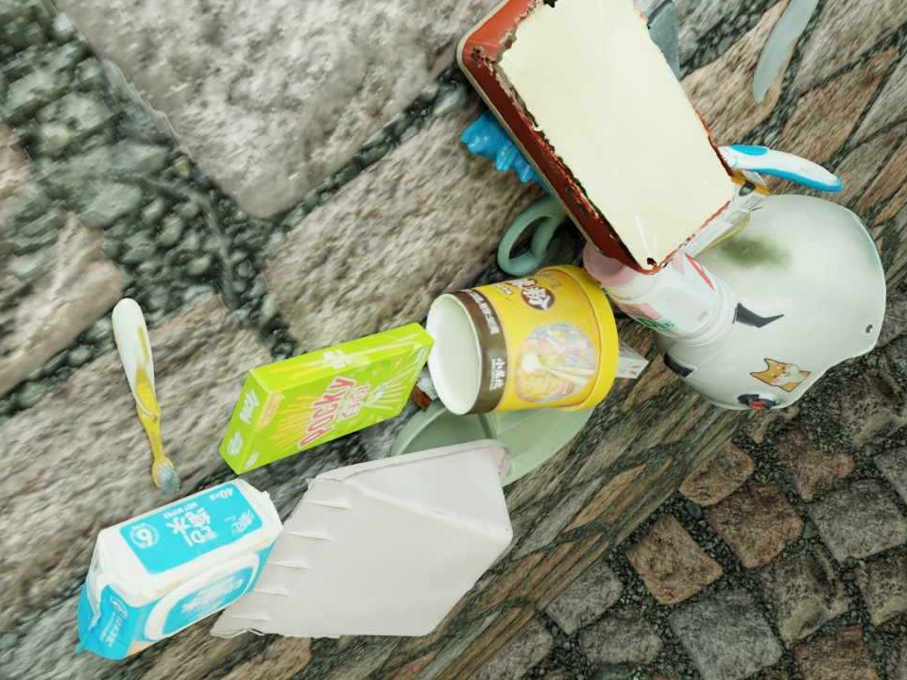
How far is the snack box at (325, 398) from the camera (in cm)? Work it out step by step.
Opposite edges: (227, 428), (429, 353)
Real size ≈ 15.7 cm
Size in pixels = √((429 - 227)² + (428 - 353)²) = 215 px
Focal length ≈ 870 px
Distance from the camera = focal length · real size / size in pixels = 870 · 15.7 / 215 = 63.5 cm
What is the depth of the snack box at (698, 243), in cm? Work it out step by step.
Opposite edges: (592, 276), (768, 190)
Real size ≈ 16.4 cm
Size in pixels = √((768 - 592)² + (276 - 190)²) = 196 px
Distance from the camera = focal length · real size / size in pixels = 870 · 16.4 / 196 = 72.8 cm
